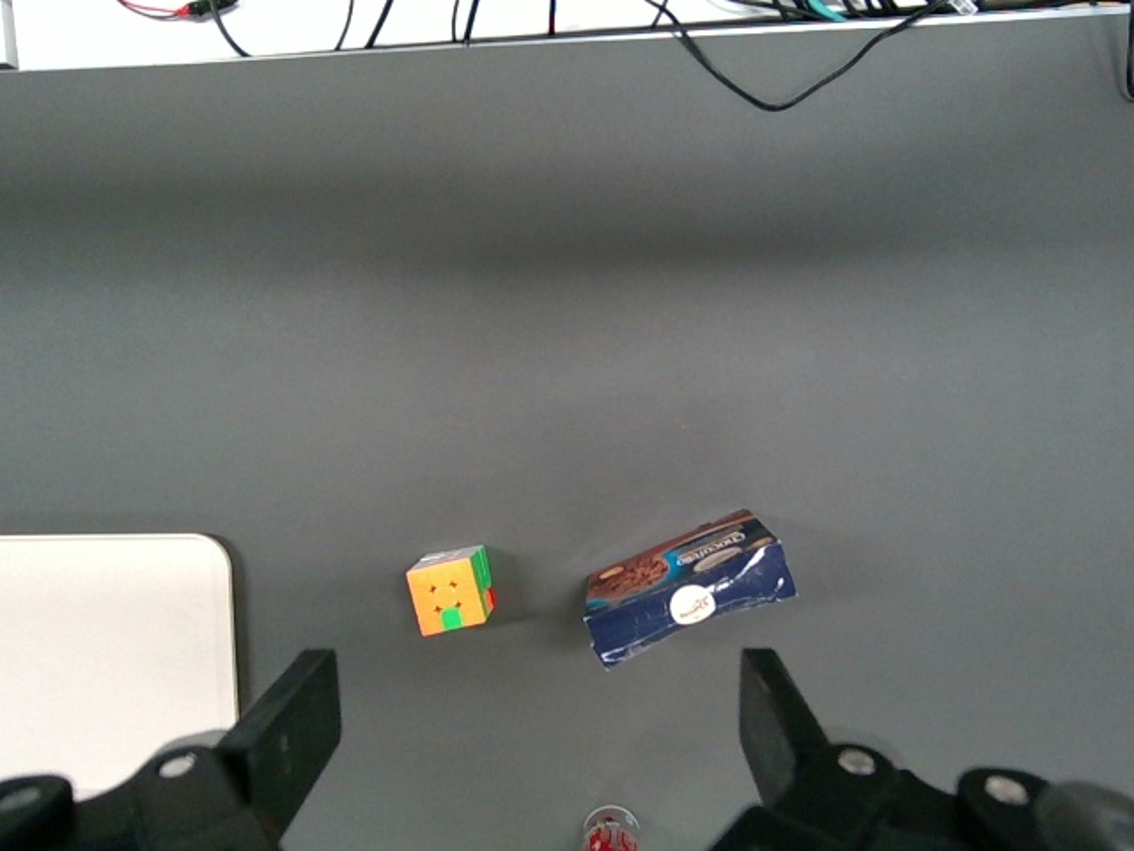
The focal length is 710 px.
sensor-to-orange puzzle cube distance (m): 0.562
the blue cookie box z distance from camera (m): 0.522
